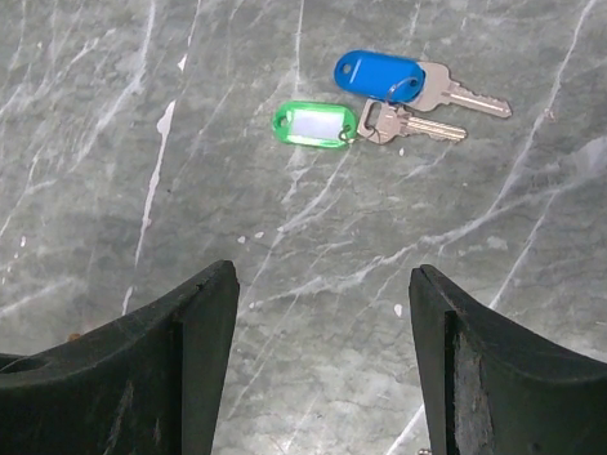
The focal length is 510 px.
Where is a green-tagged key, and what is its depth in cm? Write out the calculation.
Position in the image: (316, 123)
Endpoints: (312, 146), (317, 102)
Size in the image = √((317 - 312)² + (146 - 102)²) = 44 px
Actual size ≈ 2.3 cm
Depth = focal length × actual size / size in the image = 510 × 2.3 / 44 = 26.7 cm
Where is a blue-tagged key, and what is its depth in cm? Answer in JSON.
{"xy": [378, 75], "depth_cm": 25.0}
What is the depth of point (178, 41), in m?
0.308
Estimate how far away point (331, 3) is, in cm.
27.1
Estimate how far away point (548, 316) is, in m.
0.212
